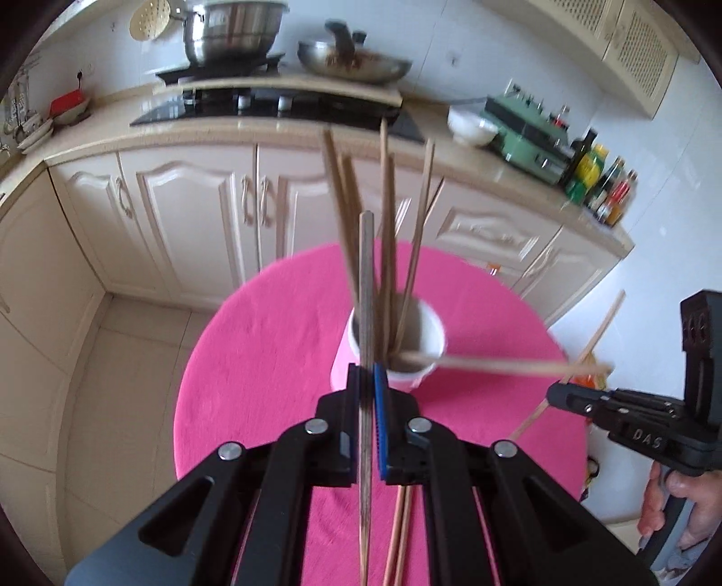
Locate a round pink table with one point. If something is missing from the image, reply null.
<270, 338>
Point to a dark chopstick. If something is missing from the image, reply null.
<367, 280>
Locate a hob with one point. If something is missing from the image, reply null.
<270, 107>
